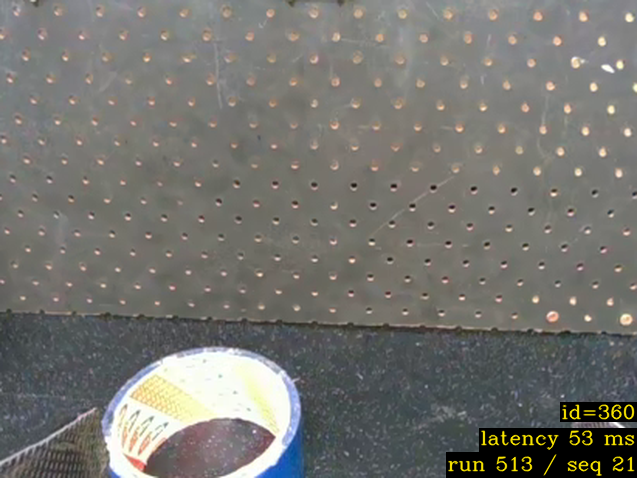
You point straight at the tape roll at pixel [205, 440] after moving 7.5 cm to the left and 14.3 cm down.
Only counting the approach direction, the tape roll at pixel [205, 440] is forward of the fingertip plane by 12.1 cm.
